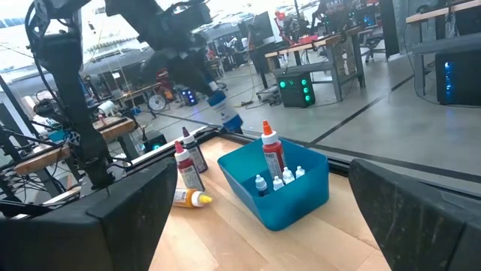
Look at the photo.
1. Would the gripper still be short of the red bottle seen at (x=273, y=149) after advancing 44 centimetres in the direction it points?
No.
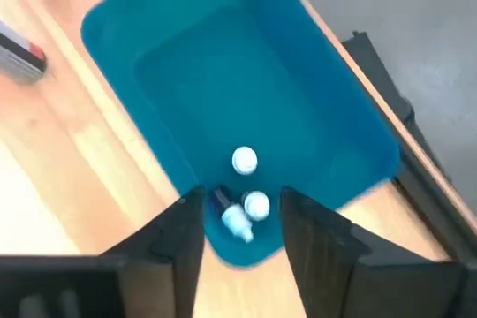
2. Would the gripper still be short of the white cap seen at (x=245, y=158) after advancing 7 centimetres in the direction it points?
Yes.
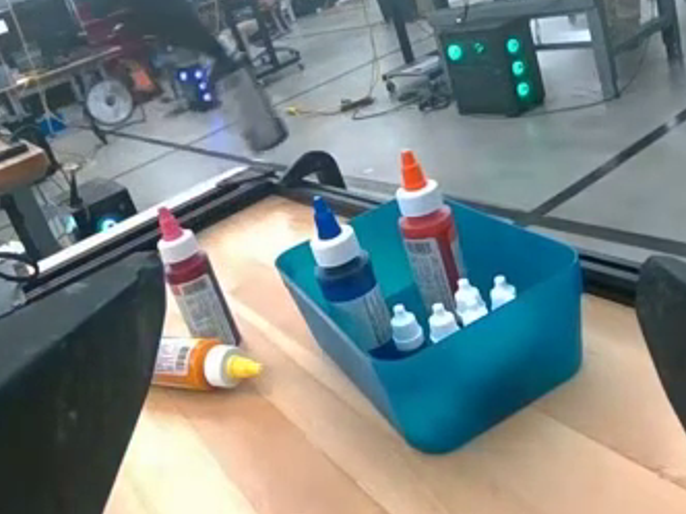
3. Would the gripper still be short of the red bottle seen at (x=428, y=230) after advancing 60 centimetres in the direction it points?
No.
